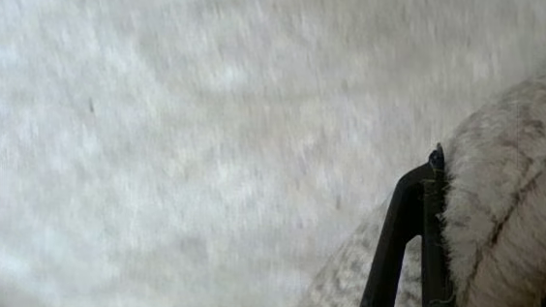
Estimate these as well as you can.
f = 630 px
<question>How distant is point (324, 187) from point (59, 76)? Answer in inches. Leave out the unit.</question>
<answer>6.4</answer>
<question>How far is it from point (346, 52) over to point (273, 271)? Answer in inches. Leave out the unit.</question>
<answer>10.0</answer>
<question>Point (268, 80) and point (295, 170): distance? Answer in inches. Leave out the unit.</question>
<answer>2.9</answer>
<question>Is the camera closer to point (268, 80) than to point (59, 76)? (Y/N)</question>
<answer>Y.</answer>
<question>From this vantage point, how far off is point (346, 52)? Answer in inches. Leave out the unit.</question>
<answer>11.4</answer>
